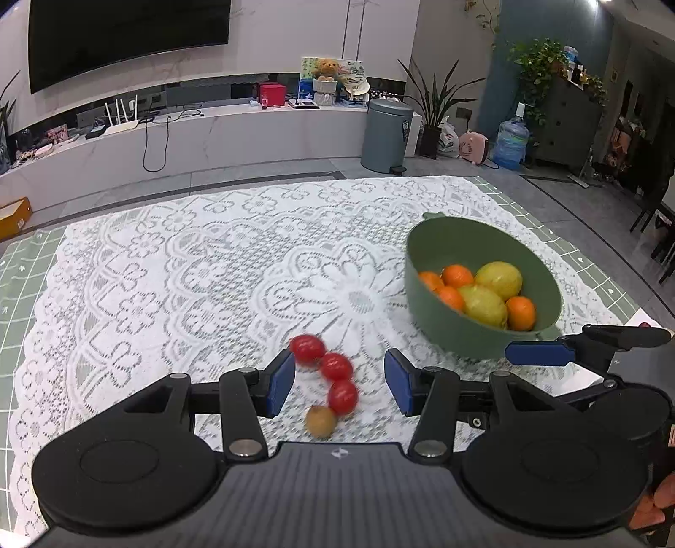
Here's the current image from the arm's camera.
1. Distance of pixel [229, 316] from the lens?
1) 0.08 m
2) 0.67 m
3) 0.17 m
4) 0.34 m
4
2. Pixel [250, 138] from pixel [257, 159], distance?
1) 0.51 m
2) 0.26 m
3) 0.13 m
3
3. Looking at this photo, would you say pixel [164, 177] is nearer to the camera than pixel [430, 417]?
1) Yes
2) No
2
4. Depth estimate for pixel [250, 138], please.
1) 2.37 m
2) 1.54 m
2
